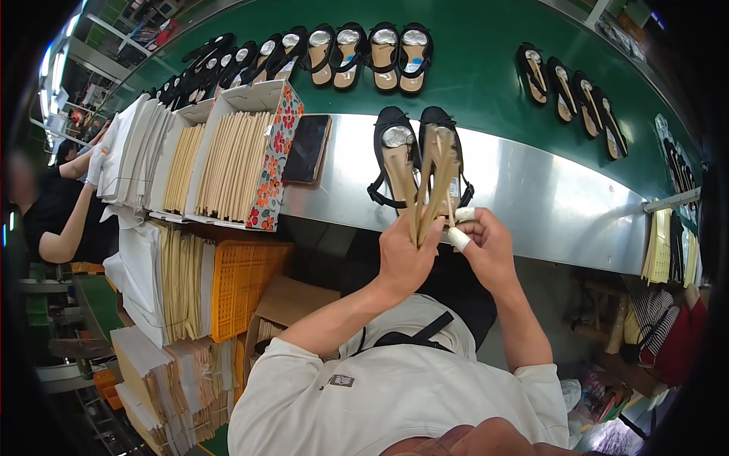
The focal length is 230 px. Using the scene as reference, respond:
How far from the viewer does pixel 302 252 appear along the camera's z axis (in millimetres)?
1271

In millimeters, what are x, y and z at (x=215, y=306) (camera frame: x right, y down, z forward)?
(-537, 301, 698)

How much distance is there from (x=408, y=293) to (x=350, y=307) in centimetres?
9.2

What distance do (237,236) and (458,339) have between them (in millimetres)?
818

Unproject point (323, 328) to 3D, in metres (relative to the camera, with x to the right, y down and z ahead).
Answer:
(-0.061, 0.165, 0.343)

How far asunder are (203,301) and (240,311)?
9.14 inches

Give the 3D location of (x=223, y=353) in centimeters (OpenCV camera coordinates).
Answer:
(-65.0, 60.5, 83.1)

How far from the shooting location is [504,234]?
0.285 metres

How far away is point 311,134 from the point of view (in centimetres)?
46.9

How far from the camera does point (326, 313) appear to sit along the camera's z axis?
35.5 cm

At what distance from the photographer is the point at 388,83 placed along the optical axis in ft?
1.551

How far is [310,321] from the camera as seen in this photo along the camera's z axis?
357mm

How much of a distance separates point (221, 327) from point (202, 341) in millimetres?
118

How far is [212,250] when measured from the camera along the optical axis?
26.78 inches

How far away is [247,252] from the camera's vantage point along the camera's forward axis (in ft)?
2.872

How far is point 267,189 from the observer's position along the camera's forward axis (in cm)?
41.8

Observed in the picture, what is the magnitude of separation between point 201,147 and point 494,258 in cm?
61.7

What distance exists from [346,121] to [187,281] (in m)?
1.373
